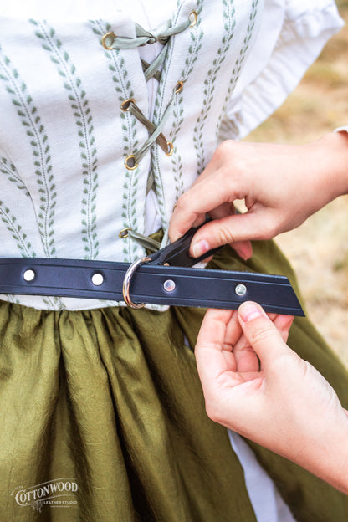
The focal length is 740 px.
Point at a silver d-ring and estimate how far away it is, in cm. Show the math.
Pixel: (128, 283)
Edge pixels: (128, 305), (138, 259)
Apparent span = √((138 - 128)² + (305 - 259)²) = 47 px
True span ≈ 4.0 cm
Distance = focal length · true span / apparent span = 740 · 4.0 / 47 = 63.0 cm
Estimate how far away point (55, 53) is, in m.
0.557
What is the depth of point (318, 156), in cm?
70.3
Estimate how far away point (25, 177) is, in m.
0.588
